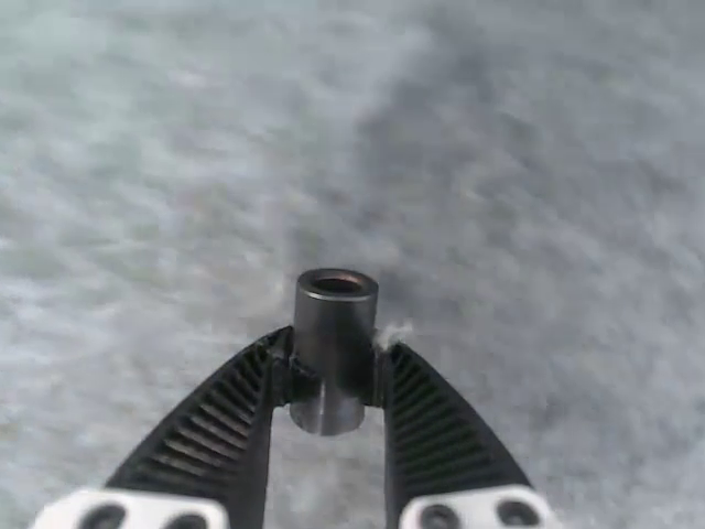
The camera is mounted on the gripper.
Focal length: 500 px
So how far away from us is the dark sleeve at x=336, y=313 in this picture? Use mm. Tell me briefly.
Maybe 105 millimetres.
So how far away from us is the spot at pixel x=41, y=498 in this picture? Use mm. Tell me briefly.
Maybe 149 millimetres.
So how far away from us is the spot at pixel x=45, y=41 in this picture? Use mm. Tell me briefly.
Maybe 110 millimetres.
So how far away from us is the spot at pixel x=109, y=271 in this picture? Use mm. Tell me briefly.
Maybe 127 millimetres.
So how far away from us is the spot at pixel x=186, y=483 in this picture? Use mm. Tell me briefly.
Maybe 79 millimetres.
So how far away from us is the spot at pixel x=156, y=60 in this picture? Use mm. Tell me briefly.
Maybe 112 millimetres.
